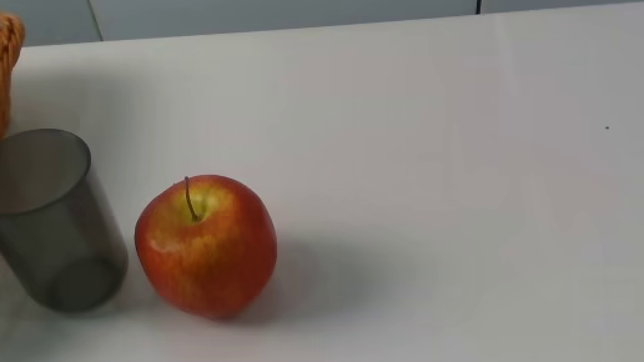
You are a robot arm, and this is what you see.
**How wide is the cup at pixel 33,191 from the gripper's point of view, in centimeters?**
6.4cm

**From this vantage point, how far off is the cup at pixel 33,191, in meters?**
0.433m

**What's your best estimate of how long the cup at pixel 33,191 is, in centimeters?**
11.1cm

